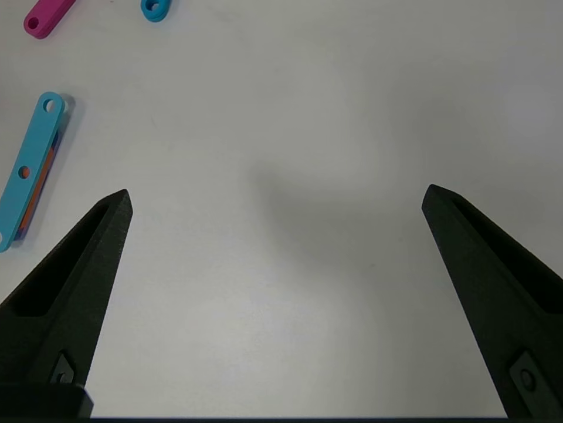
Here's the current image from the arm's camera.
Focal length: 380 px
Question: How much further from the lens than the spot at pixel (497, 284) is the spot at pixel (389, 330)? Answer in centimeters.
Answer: 14.1 centimetres.

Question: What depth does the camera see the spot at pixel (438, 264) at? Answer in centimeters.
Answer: 23.1 centimetres.

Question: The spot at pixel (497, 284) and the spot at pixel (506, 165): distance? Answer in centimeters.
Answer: 17.1 centimetres.

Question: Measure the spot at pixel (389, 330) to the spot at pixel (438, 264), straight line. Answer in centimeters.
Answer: 4.8 centimetres.

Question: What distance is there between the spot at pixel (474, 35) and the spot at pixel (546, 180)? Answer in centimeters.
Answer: 9.5 centimetres.

